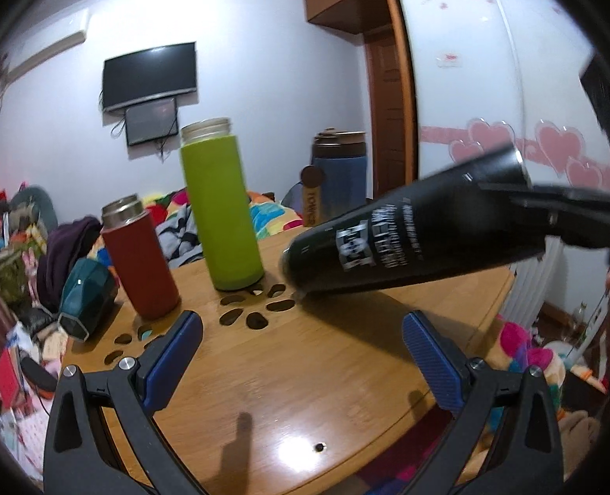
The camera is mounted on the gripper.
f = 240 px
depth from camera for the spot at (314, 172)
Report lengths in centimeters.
Looks like 32.1cm.
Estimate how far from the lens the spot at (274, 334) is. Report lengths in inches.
It's 7.6in away.
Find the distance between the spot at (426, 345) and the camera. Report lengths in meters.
Its depth is about 0.085m.
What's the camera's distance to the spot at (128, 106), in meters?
Close to 1.127m.
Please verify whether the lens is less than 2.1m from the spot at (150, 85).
Yes.
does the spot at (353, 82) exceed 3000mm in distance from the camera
No.
